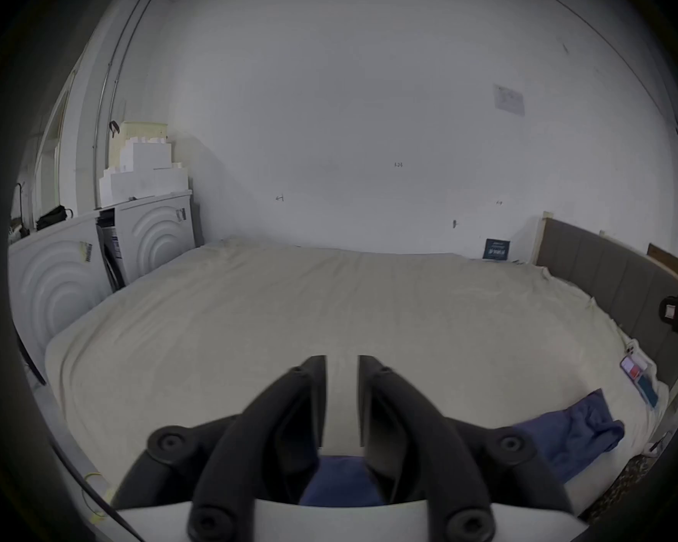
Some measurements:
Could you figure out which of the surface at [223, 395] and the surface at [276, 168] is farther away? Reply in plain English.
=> My answer is the surface at [276, 168].
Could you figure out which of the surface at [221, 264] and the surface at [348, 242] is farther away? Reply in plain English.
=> My answer is the surface at [348, 242].
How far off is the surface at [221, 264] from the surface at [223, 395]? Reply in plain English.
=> approx 67.6 cm
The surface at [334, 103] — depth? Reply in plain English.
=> Maybe 91.9 cm.
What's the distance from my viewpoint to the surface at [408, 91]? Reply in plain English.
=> Close to 83.2 cm.
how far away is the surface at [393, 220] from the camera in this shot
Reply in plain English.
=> About 111.6 cm from the camera.
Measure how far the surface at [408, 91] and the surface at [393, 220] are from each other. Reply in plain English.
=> Looks like 72.1 cm.
